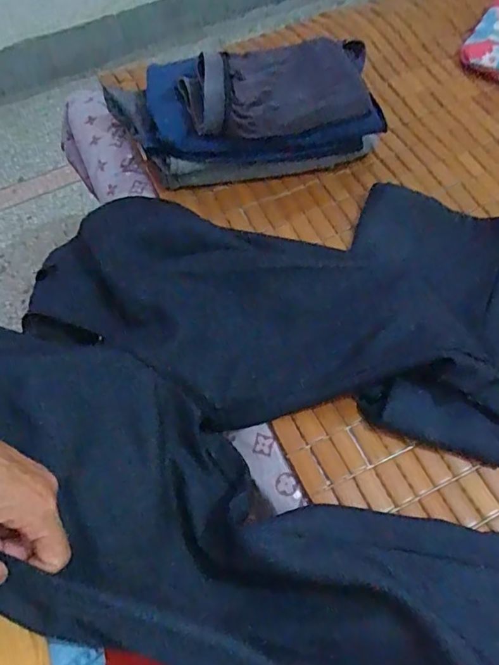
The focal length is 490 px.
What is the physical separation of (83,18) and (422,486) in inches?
65.68

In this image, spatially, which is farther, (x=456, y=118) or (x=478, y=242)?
(x=456, y=118)

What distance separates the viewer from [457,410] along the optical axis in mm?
443

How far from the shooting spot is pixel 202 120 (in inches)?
21.70

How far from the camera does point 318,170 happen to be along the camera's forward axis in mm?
608

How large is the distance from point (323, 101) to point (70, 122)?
0.399 meters

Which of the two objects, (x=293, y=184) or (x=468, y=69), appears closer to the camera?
(x=293, y=184)

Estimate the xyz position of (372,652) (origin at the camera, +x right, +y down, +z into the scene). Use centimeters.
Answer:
(9.4, 24.4, 37.1)

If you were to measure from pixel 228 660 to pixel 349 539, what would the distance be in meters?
0.130

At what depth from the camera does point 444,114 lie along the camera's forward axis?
667 millimetres

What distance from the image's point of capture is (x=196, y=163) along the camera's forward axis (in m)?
0.577

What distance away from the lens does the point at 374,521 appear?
1.336 feet

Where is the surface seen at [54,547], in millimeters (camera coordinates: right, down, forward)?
(-120, 132, 298)

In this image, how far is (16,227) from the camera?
1203mm

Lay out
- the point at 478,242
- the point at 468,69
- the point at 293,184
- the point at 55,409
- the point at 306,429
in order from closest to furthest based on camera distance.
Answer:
the point at 55,409 → the point at 306,429 → the point at 478,242 → the point at 293,184 → the point at 468,69

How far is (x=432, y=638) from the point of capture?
0.369 meters

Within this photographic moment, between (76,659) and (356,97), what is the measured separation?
584 mm

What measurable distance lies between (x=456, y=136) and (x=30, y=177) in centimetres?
112.4

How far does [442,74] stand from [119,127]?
46.8 cm

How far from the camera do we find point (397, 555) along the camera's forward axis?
39.6 centimetres

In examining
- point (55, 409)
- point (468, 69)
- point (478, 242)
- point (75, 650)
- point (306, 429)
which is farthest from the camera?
point (468, 69)

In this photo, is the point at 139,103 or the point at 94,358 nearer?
the point at 94,358

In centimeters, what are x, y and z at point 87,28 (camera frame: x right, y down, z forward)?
(-51.3, -96.2, 153.4)
